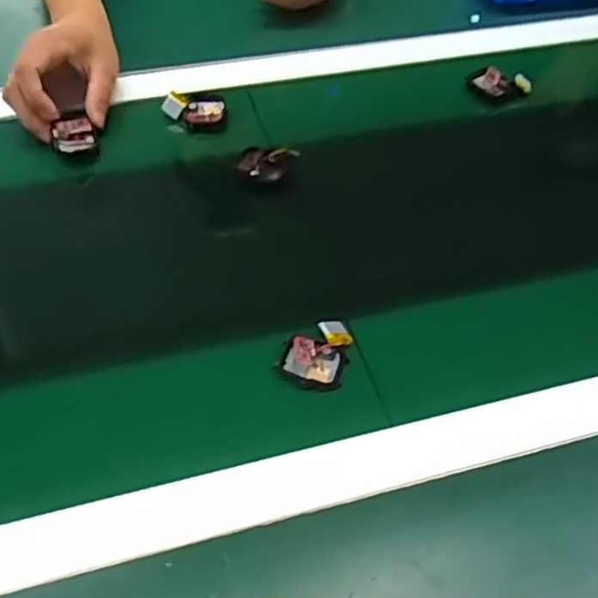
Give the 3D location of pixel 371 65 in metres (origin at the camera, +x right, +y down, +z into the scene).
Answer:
(0.071, -0.228, 0.670)

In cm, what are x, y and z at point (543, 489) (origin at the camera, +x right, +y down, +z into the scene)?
(15.6, 12.2, 41.0)

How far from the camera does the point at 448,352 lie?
0.66 metres

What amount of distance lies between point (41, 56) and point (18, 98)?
0.133 feet

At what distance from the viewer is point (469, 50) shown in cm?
70.2

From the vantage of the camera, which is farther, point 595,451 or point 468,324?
point 468,324

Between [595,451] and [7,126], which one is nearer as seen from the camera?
[595,451]

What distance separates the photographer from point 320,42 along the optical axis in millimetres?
768

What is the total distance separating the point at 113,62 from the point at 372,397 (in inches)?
15.84

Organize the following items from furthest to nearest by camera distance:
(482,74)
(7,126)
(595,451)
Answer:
(482,74) > (7,126) > (595,451)

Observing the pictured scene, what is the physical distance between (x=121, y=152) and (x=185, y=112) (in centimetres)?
7.1

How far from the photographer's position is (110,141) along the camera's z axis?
2.045 ft

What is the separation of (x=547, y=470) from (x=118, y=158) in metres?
0.46

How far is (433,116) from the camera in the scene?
0.70 m

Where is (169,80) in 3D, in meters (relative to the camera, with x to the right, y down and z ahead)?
(-0.122, -0.204, 0.637)

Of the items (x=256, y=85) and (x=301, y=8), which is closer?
(x=256, y=85)

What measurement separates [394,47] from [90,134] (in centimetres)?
32.3

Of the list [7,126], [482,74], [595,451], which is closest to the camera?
[595,451]

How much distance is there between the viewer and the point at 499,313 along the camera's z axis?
0.64 m

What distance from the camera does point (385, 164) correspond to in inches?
28.77

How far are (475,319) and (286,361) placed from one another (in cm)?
26.3

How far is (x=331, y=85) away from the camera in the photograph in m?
0.67

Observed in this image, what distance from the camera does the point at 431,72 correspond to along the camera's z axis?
673 millimetres
